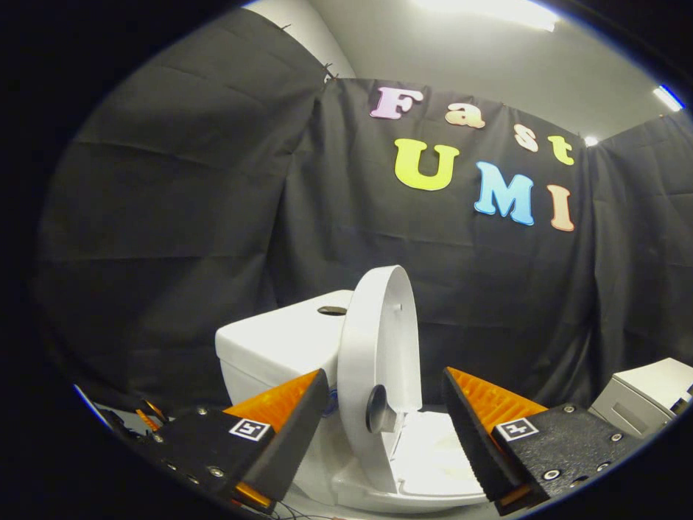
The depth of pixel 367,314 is 0.211 meters.
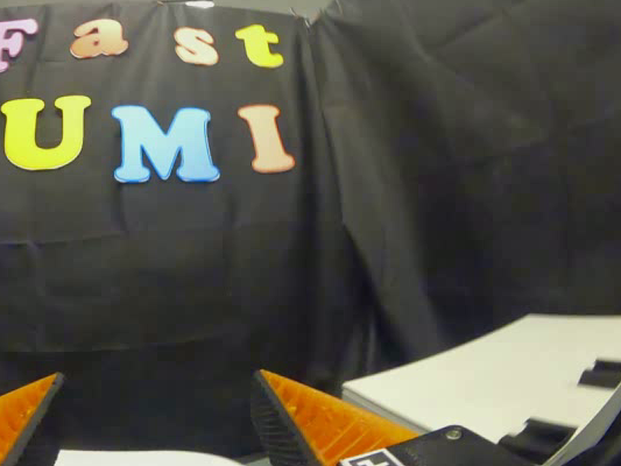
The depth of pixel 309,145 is 1.339 meters.
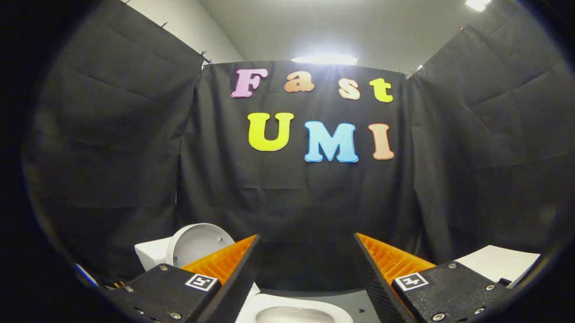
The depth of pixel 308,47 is 2.533 meters.
